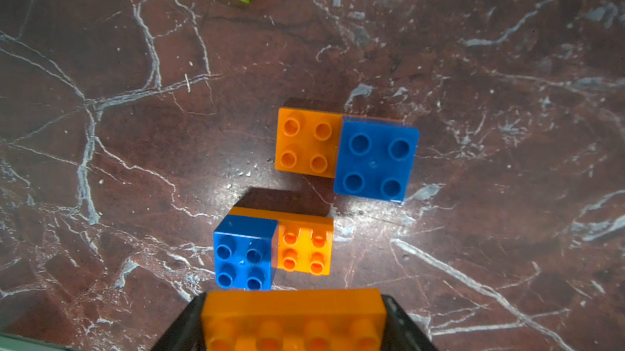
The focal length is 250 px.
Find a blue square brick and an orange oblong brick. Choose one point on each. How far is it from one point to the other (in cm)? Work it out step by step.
Blue square brick: at (378, 144), depth ≈ 10.8 cm
Orange oblong brick: at (311, 333), depth ≈ 8.2 cm
Gap across the image ≈ 6.7 cm
Depth gap = 10.8 - 8.2 = 2.6 cm
Straight-line distance = √(gap across the image² + depth gap²) = √(6.7² + 2.6²) = 7.2 cm
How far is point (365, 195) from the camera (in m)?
0.12
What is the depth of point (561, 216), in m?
0.13
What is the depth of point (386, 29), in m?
0.12
